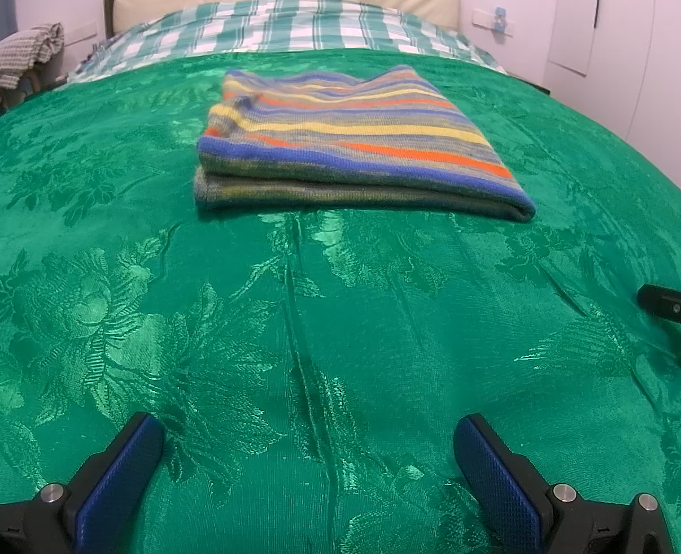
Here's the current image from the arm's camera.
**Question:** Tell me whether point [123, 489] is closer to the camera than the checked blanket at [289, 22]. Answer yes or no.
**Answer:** yes

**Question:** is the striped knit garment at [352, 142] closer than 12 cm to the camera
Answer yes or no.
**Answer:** no

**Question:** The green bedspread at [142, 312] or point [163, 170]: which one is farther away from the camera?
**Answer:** The more distant is point [163, 170].

